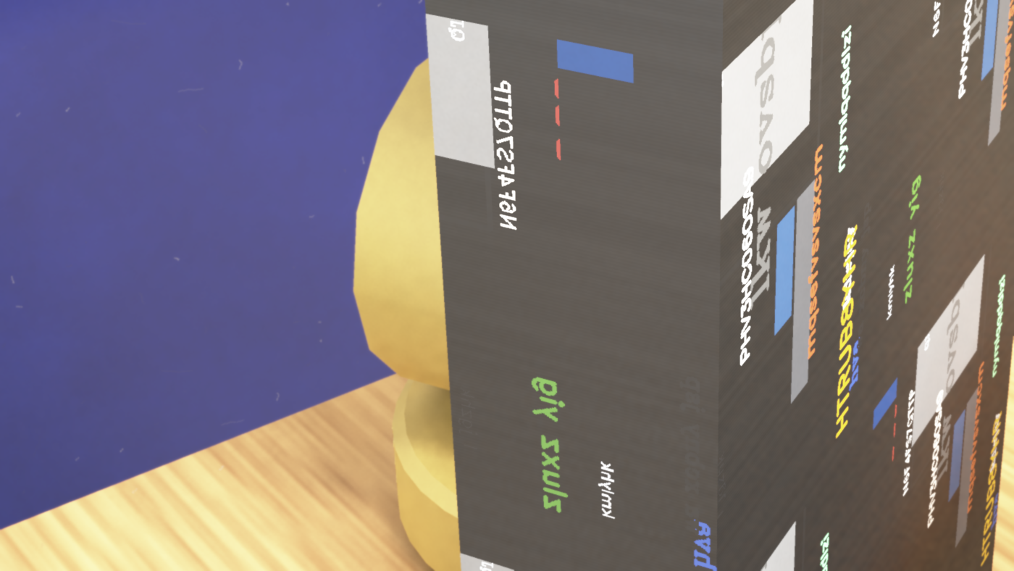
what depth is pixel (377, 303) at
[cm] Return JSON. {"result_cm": 64.3}
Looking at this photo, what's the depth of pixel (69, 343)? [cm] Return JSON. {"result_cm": 96.8}
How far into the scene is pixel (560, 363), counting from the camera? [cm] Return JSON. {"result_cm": 39.9}
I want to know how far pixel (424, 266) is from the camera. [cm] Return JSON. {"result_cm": 63.0}
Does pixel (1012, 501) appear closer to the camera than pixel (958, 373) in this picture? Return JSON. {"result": false}
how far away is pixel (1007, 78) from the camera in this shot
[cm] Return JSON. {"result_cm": 50.7}
